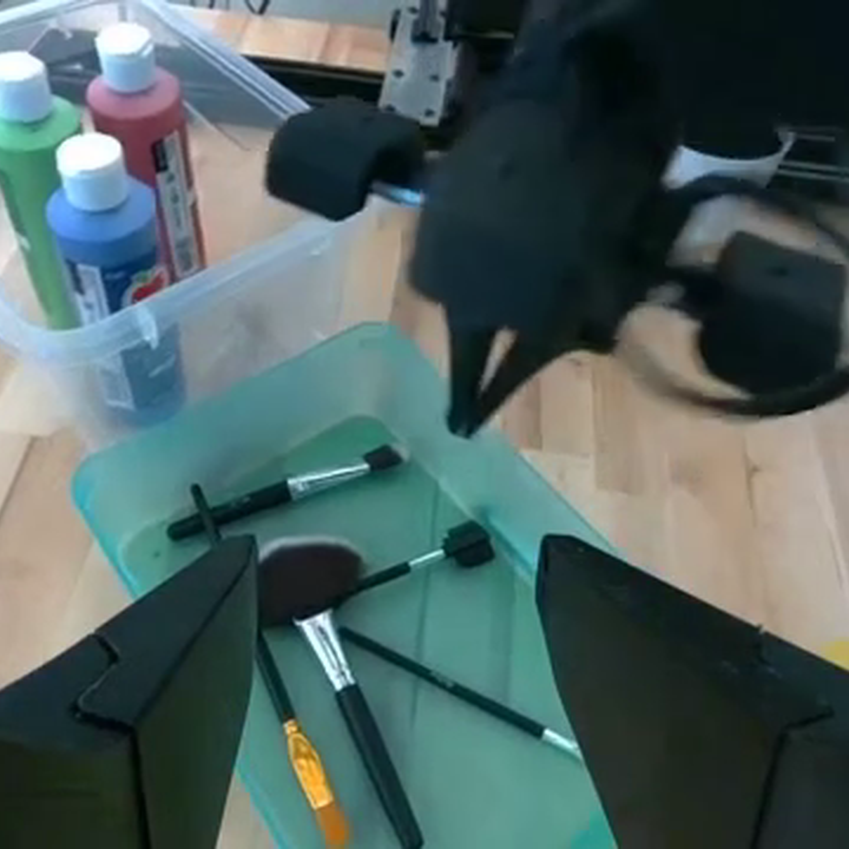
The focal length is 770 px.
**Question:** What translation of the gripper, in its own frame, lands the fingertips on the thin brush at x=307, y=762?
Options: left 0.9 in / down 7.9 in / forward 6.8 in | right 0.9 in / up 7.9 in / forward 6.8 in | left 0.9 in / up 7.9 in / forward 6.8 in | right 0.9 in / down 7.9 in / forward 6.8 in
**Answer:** left 0.9 in / down 7.9 in / forward 6.8 in

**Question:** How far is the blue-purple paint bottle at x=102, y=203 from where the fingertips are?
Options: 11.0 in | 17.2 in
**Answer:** 11.0 in

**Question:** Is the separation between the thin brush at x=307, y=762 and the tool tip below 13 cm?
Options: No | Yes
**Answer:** No

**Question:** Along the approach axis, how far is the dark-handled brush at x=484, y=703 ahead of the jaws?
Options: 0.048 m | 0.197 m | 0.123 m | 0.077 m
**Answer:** 0.197 m

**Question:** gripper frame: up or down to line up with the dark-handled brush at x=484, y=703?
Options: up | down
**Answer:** down

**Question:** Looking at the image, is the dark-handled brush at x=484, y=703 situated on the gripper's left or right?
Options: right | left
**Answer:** right

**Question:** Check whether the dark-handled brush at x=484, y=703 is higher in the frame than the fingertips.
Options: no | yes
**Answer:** no

